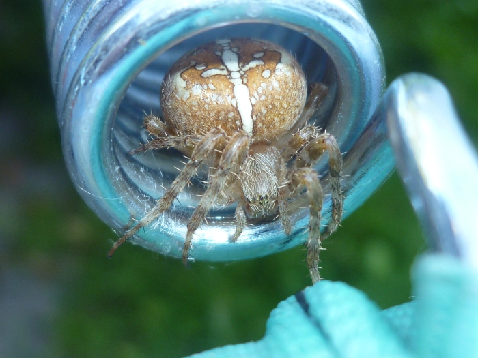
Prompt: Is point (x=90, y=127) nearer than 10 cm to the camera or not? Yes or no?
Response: yes

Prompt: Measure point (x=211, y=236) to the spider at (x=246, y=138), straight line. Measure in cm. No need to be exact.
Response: Around 1 cm.

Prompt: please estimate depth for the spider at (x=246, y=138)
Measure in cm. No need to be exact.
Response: I'd estimate 6 cm.

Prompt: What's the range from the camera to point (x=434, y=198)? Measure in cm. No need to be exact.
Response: 4 cm.

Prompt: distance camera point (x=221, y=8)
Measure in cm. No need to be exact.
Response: 4 cm or so.

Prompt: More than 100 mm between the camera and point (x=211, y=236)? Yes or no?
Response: no

